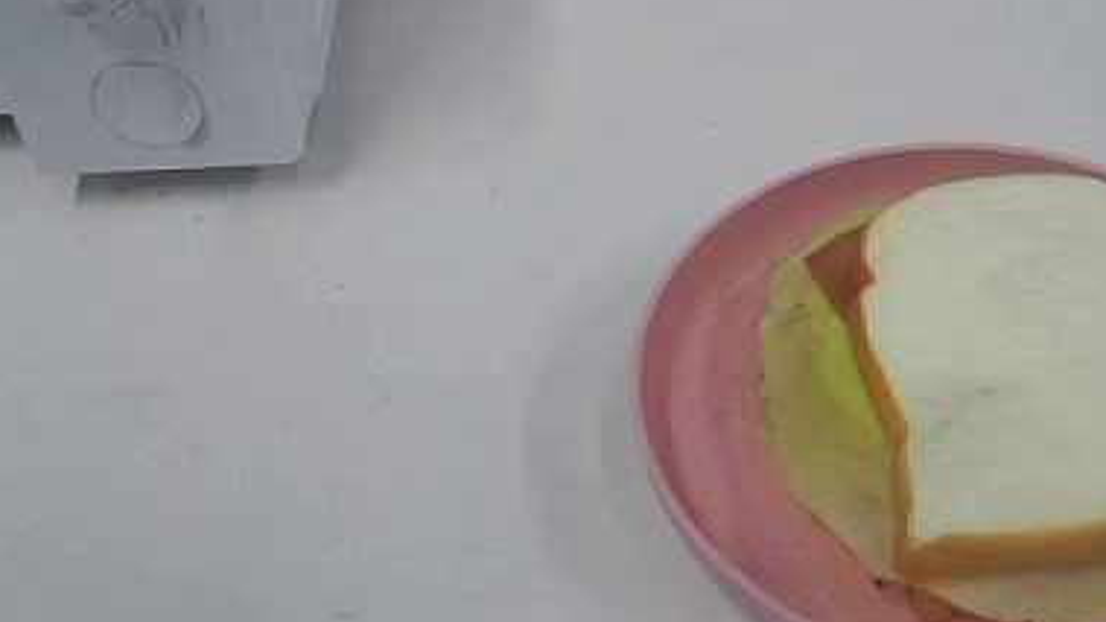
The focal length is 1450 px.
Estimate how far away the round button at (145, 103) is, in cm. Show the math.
Real span ≈ 3.6 cm
Endpoints: (91, 103), (202, 103)
Span in pixels = 202 - 91 = 111 px
Depth = focal length · real span / span in pixels = 1450 · 3.6 / 111 = 47.0 cm
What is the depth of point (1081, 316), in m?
0.421
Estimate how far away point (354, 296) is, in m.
0.500
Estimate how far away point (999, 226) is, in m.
0.446
